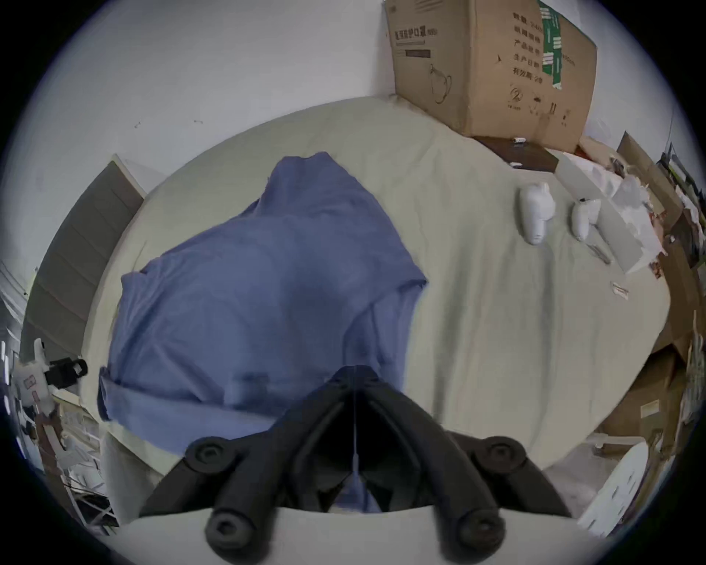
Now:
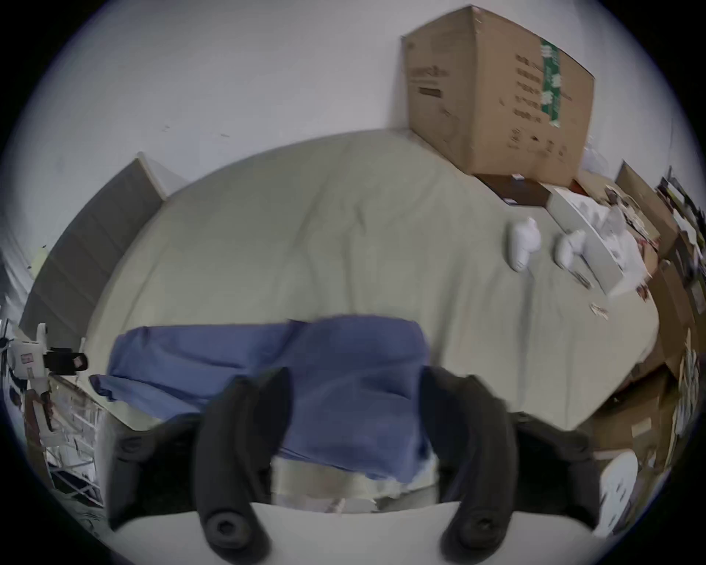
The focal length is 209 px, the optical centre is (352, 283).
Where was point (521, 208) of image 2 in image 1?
[529, 172]
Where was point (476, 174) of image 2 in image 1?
[474, 136]
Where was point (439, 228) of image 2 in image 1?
[440, 195]
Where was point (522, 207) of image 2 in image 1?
[529, 171]
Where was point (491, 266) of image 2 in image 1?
[504, 239]
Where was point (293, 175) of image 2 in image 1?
[270, 151]
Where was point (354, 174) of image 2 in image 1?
[338, 143]
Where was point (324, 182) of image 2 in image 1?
[304, 154]
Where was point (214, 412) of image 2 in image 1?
on the gripper
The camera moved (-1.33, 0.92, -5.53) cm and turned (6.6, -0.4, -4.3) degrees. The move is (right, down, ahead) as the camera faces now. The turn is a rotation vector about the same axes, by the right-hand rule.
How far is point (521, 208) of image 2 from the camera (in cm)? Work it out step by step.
Same point in image 1: (529, 172)
Lens distortion: too large to triangulate
Estimated depth: about 36.4 cm
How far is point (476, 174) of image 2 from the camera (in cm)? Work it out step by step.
Same point in image 1: (474, 136)
Lens distortion: too large to triangulate
Estimated depth: about 47.1 cm
